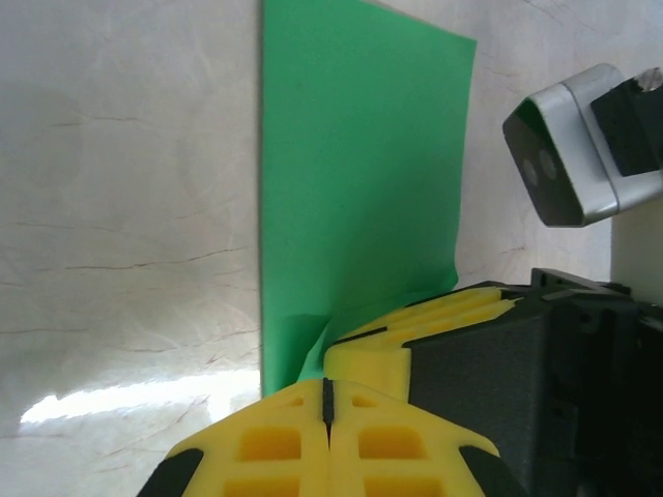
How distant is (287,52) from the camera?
0.366 feet

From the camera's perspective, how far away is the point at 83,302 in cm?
9.4

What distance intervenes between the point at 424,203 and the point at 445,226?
1.9 centimetres

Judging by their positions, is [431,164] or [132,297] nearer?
[132,297]

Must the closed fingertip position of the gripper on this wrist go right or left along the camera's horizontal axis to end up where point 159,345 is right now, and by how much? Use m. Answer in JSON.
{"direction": "left", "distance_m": 0.045}

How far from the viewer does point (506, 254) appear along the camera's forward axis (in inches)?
8.14

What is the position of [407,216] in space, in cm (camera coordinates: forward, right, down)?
(15.6, 3.1, -1.3)

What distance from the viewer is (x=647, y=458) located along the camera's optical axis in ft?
0.312

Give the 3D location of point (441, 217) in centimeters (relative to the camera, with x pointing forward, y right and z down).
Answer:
(16.9, 4.8, -1.3)

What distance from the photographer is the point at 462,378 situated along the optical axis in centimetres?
10.7

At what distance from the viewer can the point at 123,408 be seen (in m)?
0.105

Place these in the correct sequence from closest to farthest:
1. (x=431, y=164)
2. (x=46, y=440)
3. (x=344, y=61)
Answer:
(x=46, y=440) → (x=344, y=61) → (x=431, y=164)

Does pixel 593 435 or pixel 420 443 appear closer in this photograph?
pixel 420 443

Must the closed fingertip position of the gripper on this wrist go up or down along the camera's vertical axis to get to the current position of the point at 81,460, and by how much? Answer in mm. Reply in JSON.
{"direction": "down", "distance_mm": 18}

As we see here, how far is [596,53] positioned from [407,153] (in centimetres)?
15.7

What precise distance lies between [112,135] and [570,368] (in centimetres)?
12.7

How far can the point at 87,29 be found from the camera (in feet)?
0.276

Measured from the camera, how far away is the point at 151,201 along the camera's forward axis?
99 millimetres

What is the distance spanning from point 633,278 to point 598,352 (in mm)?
39

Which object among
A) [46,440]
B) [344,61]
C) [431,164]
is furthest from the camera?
[431,164]

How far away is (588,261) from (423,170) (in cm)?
19.3

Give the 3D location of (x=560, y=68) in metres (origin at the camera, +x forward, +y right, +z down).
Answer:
(0.202, 0.118, -0.091)

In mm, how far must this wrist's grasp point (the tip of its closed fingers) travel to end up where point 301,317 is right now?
44

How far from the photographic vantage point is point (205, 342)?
116 millimetres

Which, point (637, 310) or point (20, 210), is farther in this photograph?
point (637, 310)

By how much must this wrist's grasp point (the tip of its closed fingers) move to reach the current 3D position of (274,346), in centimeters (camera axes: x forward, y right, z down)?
(3.7, -1.7, -0.4)

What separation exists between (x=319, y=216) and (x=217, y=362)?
5.4 centimetres
